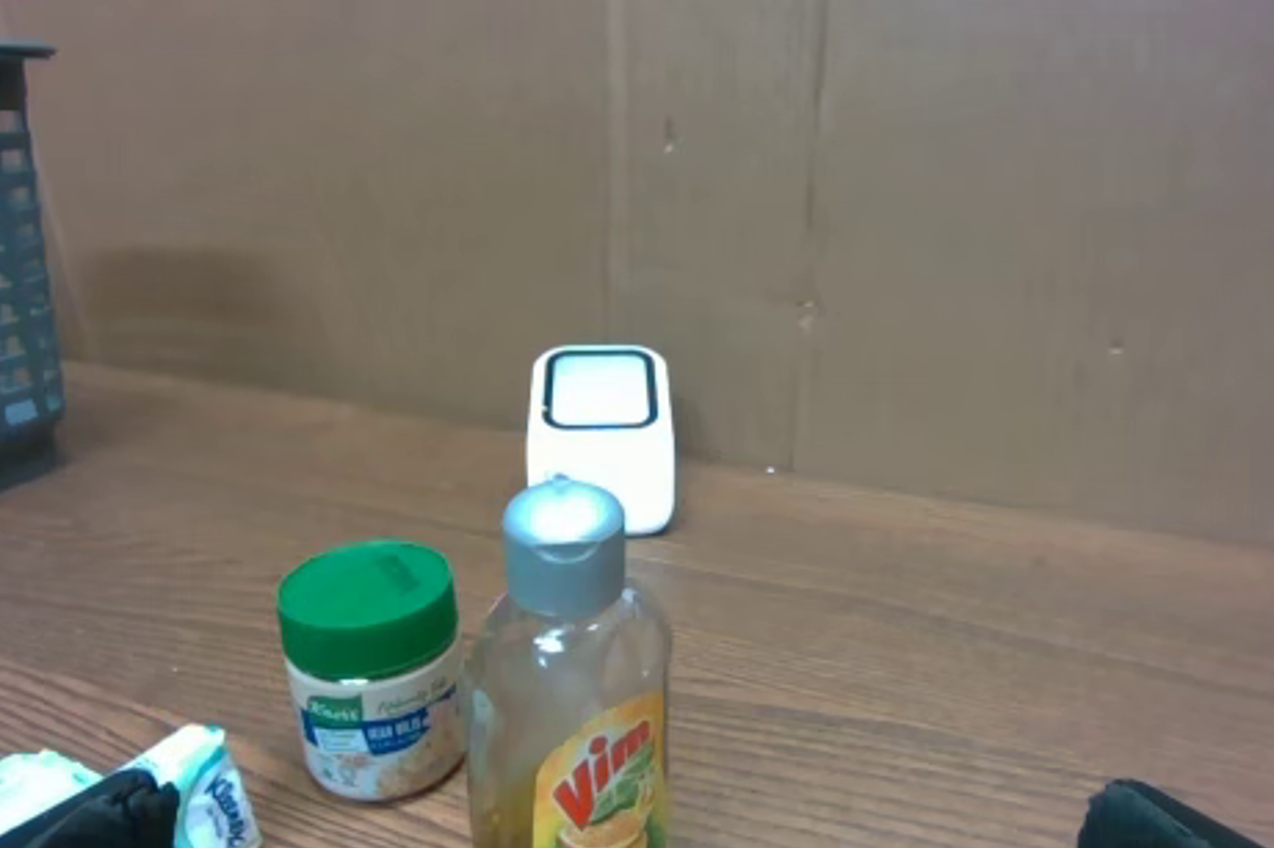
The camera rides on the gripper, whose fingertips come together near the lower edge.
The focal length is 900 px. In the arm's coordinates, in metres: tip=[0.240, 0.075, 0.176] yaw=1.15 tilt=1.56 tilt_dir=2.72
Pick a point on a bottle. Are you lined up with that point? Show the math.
Bottle: pixel (567, 664)
Going straight down, the gripper lands: below the image
Offset right in the image: about -0.022 m
Offset up in the image: about 0.116 m
Image right, in the arm's axes = (cos(yaw), sin(yaw)) = (cos(1.15), sin(1.15)) = (0.408, 0.913)
Image up, in the arm's axes = (-sin(yaw), cos(yaw)) = (-0.913, 0.408)
Move = offset right * image right + offset up * image up = -0.022 * (0.408, 0.913) + 0.116 * (-0.913, 0.408) = (-0.115, 0.027) m
Goal = tip + move = (0.240, 0.075) + (-0.115, 0.027) = (0.125, 0.102) m
Length of the move = sqrt((-0.115)^2 + 0.027^2) = 0.118 m
Lined up (within 0.02 m)? 0.118 >= 0.02, so no
